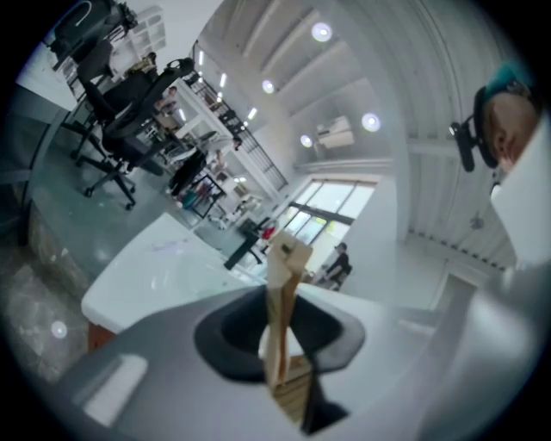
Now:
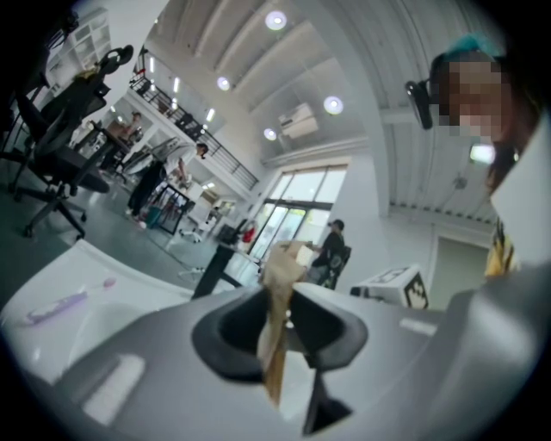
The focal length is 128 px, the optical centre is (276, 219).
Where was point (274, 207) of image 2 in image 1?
[297, 211]
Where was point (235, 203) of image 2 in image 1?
[262, 200]
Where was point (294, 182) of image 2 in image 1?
[321, 190]
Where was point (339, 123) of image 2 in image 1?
[374, 141]
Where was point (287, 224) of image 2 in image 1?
[306, 230]
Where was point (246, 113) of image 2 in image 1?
[286, 117]
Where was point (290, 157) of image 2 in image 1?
[322, 166]
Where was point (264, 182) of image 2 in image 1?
[293, 185]
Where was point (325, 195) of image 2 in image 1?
[348, 210]
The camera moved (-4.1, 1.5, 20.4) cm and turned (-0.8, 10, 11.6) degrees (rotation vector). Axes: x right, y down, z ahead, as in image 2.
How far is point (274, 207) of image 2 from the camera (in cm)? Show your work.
Same point in image 1: (297, 211)
Lens distortion: small
Corrected for the turn = (297, 211) rotated by (0.8, -10, -11.6) degrees = (272, 208)
Parallax in x = 272 - 274 = -2 px, too small to triangulate
Estimated depth ≈ 509.7 cm
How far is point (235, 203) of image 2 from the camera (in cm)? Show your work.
Same point in image 1: (262, 200)
Lens distortion: small
Corrected for the turn = (262, 200) rotated by (0.8, -10, -11.6) degrees = (235, 203)
Parallax in x = 235 - 235 = 0 px, too small to triangulate
Estimated depth ≈ 611.5 cm
